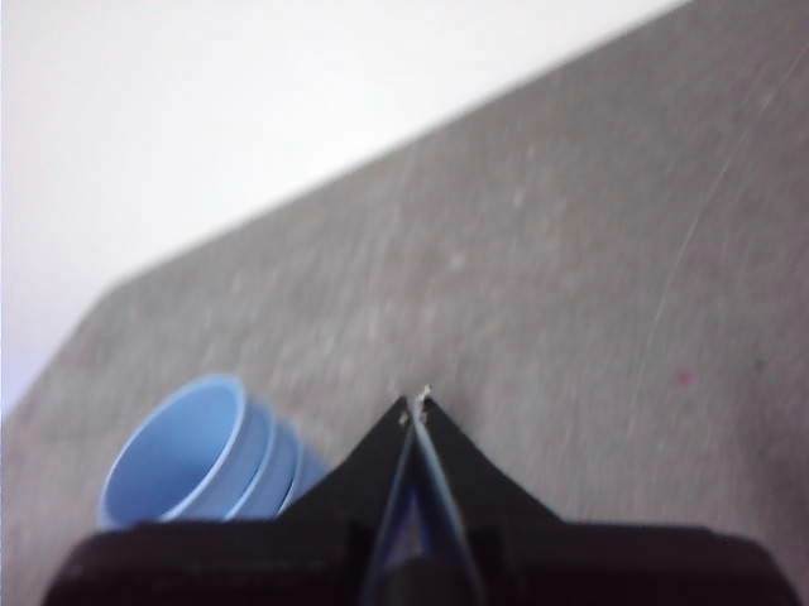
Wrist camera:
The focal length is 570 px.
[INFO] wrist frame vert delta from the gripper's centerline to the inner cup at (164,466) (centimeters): down 11
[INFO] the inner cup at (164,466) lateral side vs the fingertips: left
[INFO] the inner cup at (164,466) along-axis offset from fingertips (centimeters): 12
